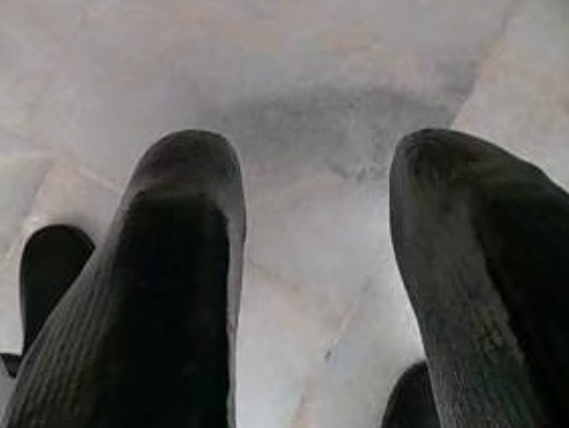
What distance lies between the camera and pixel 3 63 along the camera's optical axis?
2.272 feet

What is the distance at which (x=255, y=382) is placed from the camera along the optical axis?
660mm

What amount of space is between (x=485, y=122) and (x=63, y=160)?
1.141 feet

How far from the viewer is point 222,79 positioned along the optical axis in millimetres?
676

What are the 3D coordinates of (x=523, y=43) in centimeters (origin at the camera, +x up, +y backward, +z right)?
(13.6, -65.7, 19.1)

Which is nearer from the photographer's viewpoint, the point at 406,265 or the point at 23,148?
the point at 406,265

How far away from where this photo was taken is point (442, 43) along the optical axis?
66.2cm

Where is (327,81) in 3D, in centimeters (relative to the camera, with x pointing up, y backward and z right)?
(10.8, -66.8, 3.6)

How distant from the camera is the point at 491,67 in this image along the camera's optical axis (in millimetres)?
658

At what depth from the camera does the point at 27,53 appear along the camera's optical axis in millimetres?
691

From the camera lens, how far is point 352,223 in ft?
2.166

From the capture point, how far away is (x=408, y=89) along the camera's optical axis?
0.663 meters

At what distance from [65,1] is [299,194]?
0.267m

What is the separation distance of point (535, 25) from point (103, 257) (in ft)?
2.113

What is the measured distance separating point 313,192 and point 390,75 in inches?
4.48

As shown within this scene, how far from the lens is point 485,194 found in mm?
77

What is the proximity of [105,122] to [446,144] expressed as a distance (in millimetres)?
616

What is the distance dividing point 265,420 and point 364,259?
0.480 ft

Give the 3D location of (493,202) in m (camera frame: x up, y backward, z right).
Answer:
(0.001, -0.076, 0.019)
